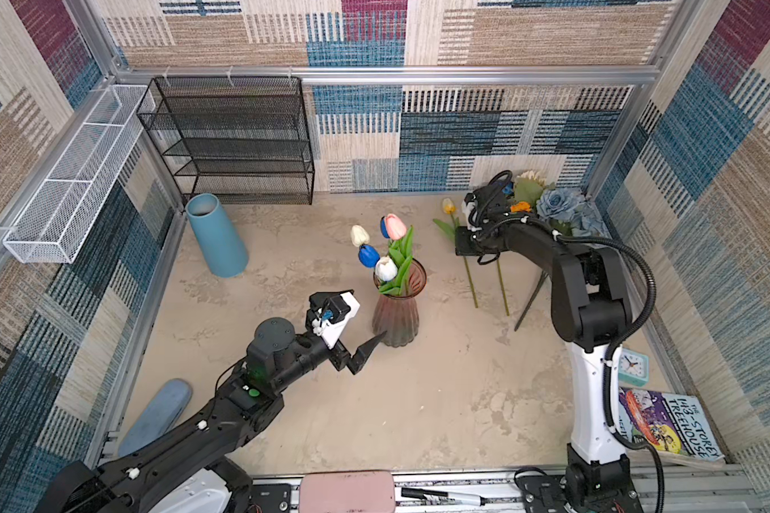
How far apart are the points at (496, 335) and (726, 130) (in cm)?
59.0
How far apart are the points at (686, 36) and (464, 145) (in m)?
0.521
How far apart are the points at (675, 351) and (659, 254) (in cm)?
21.9
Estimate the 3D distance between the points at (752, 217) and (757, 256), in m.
0.069
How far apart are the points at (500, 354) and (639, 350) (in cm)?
29.4
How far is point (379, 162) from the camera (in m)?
1.209
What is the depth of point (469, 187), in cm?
128.4
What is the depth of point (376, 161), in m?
1.207
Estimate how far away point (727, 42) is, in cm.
80.0
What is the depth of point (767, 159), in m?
0.719
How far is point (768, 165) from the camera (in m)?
0.718
